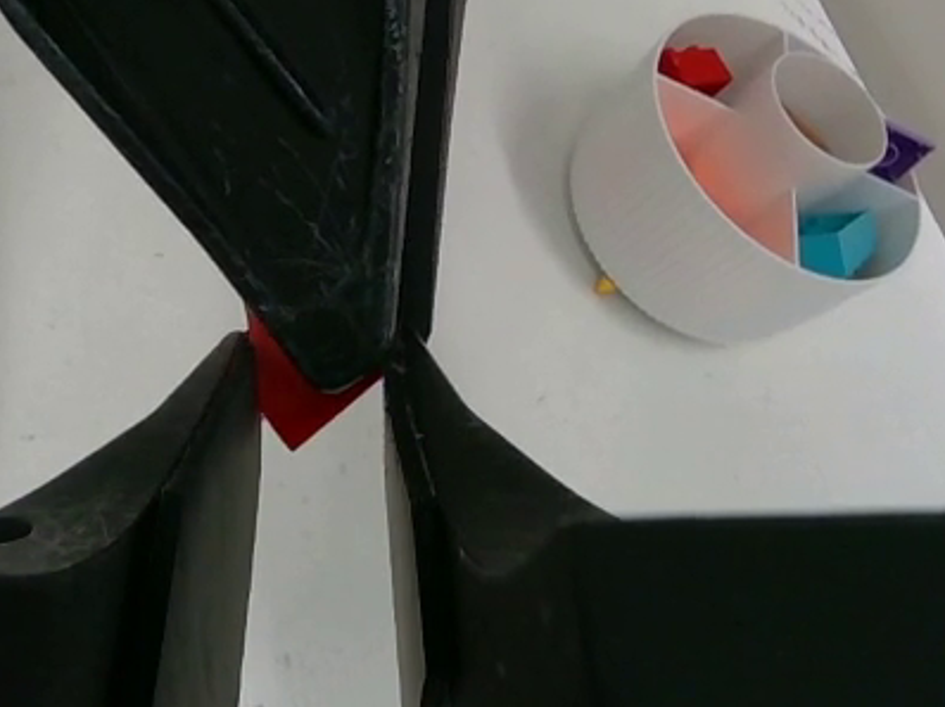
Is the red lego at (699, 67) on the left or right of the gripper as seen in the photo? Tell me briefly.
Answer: right
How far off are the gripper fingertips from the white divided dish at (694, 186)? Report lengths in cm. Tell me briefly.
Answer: Approximately 28.3cm.
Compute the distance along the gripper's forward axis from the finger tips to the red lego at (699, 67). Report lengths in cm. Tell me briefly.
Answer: 25.3cm along the approach axis.
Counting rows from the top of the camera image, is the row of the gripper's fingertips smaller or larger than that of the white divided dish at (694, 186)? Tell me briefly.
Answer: The row number is larger for the gripper's fingertips.
